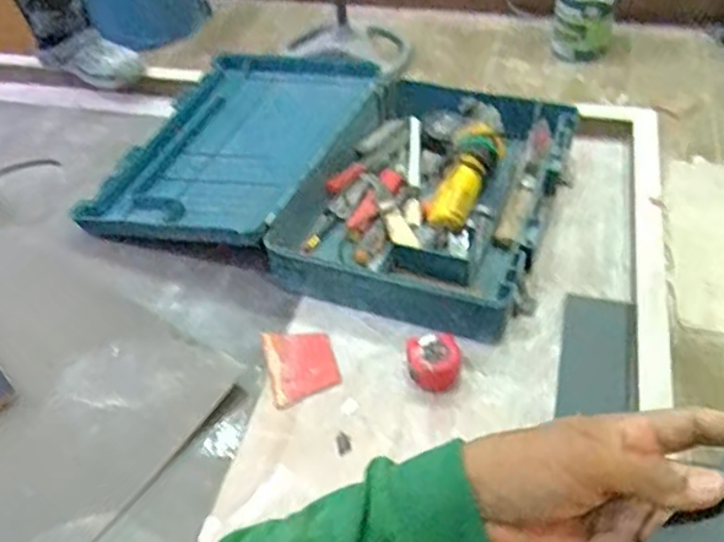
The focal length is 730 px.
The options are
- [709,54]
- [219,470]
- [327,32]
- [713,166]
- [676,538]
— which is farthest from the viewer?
[327,32]

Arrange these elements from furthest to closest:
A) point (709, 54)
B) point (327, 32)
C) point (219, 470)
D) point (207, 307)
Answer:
point (327, 32), point (709, 54), point (207, 307), point (219, 470)

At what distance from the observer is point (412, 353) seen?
0.886 meters

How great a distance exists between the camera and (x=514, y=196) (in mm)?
1105

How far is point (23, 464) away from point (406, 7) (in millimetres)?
2009

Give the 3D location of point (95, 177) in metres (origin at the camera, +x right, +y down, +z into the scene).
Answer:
(-0.466, -0.164, 1.275)

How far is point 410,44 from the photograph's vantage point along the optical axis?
7.683ft

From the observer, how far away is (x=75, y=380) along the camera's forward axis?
914mm

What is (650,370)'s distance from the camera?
0.866 metres

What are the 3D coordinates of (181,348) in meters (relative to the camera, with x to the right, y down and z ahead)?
(-0.231, 0.099, 0.931)

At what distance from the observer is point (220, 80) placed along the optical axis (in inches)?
53.70

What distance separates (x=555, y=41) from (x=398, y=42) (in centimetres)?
47.8

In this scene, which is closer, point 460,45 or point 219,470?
point 219,470

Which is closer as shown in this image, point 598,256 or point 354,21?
point 598,256

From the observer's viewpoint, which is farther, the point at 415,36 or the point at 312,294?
the point at 415,36

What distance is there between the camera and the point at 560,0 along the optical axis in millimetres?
2221

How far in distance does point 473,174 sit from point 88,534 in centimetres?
71.3

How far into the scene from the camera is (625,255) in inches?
41.65

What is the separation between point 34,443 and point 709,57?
2121 millimetres

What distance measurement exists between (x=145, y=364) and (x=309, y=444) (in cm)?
24.0

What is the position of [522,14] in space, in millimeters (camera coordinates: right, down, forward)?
(519, -833, 2366)

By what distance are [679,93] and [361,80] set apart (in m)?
1.246

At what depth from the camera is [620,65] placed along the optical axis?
213.4 cm
